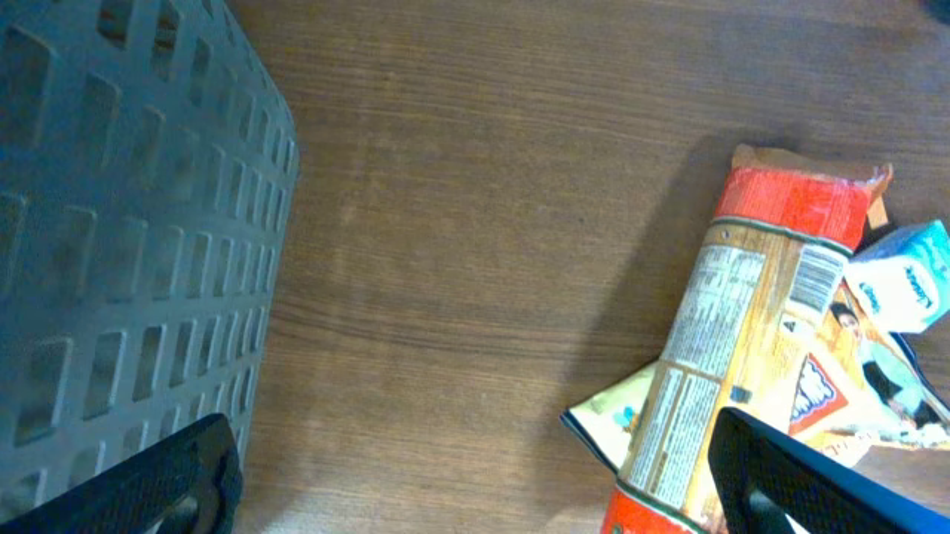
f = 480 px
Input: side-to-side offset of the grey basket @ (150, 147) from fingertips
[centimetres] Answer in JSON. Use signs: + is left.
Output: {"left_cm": 11.2}
